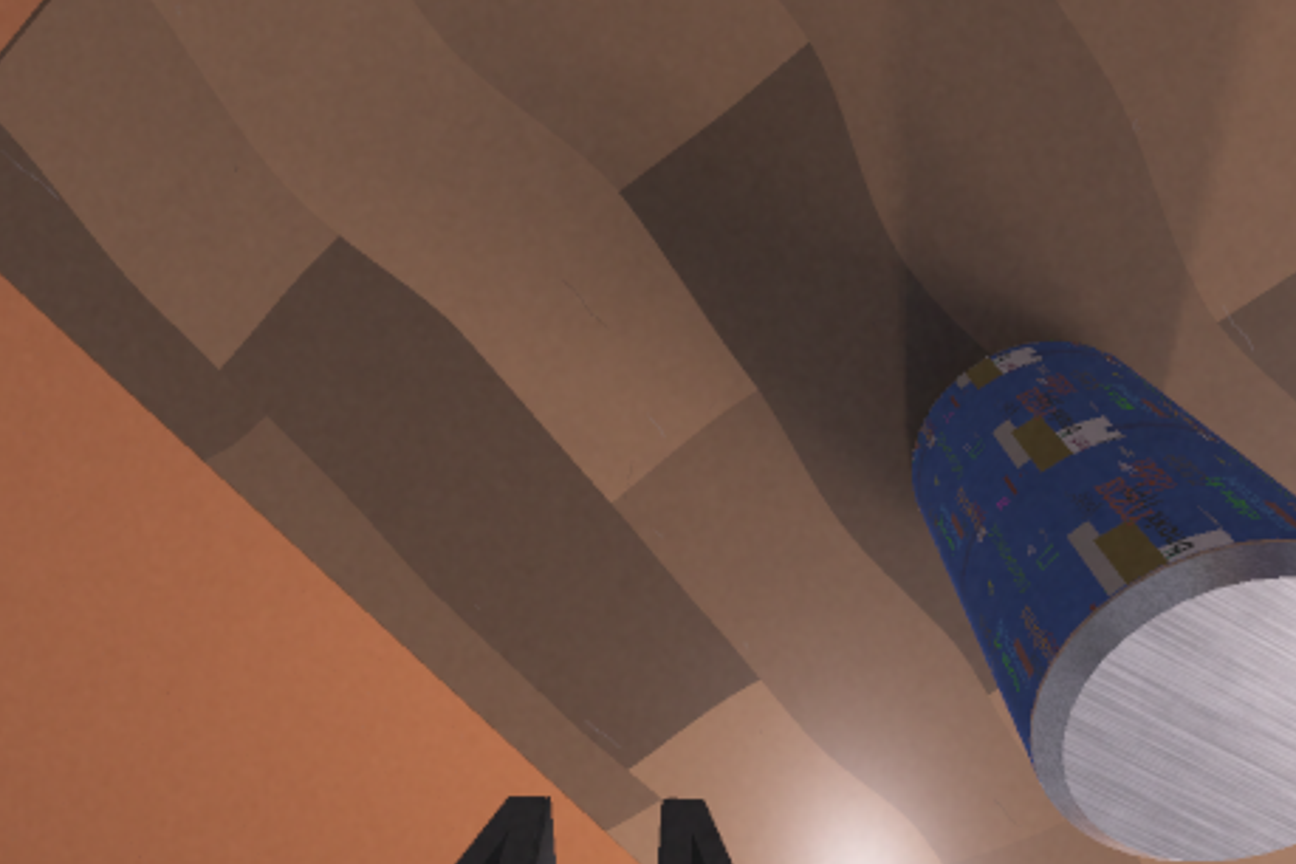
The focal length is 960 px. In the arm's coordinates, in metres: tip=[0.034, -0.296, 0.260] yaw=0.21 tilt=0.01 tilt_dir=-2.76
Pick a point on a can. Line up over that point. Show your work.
Can: pixel (1167, 611)
Where the gripper would land: (669, 396)
Offset right in the image: about 0.082 m
Offset up in the image: about 0.008 m, after correcting for the viewing angle (in raw pixels, the point is below the landing spot)
Image right, in the arm's axes = (cos(yaw), sin(yaw)) = (cos(0.21), sin(0.21)) = (0.978, 0.208)
Image up, in the arm's axes = (-sin(yaw), cos(yaw)) = (-0.208, 0.978)
Move = offset right * image right + offset up * image up = 0.082 * (0.978, 0.208) + 0.008 * (-0.208, 0.978) = (0.079, 0.025) m
Target = tip + move = (0.034, -0.296) + (0.079, 0.025) = (0.113, -0.271) m
Length of the move = sqrt(0.079^2 + 0.025^2) = 0.083 m
Lined up before the move (within 0.02 m)? 0.083 >= 0.02, so no
